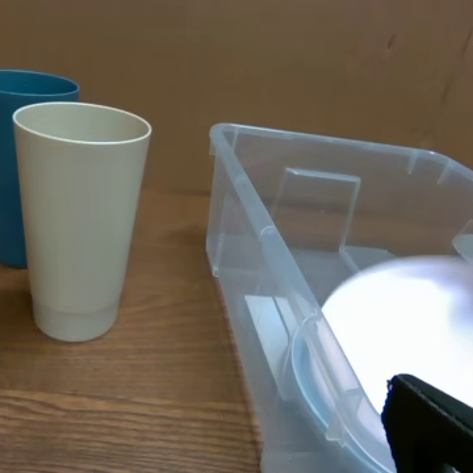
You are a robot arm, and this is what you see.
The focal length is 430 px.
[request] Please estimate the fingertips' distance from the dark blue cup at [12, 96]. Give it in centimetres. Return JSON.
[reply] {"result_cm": 28.5}
